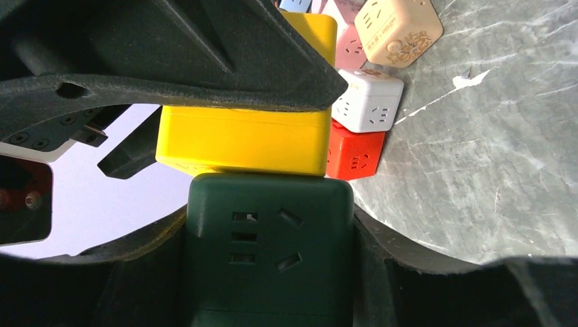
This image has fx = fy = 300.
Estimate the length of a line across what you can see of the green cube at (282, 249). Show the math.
Real span ~ 4.6 cm
Opposite edges: (184, 249), (353, 249)
Span in the image = 353 - 184 = 169 px
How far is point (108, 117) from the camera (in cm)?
16.5
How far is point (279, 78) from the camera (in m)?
0.09
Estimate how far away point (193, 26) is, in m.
0.09
